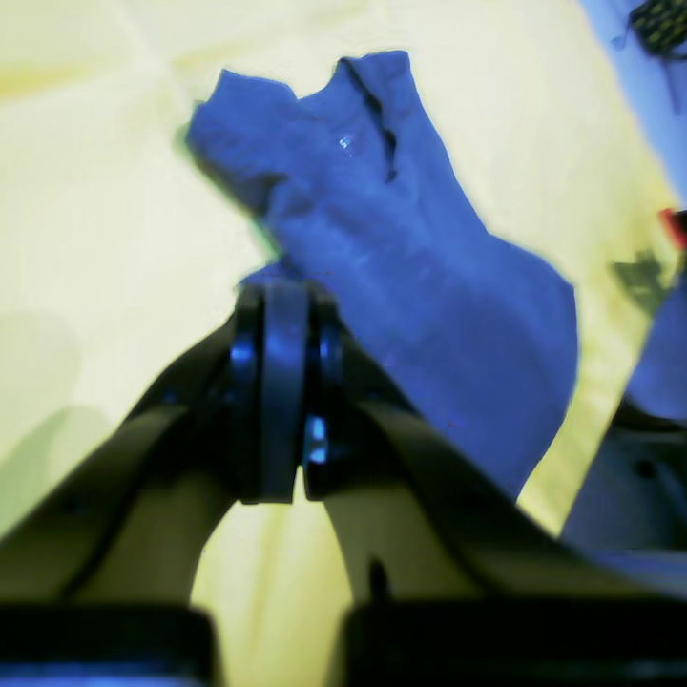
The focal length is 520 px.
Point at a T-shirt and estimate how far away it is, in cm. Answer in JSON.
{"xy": [330, 160], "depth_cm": 29.8}
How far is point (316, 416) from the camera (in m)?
0.100
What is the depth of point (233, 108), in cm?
26.4
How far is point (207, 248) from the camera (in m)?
0.241
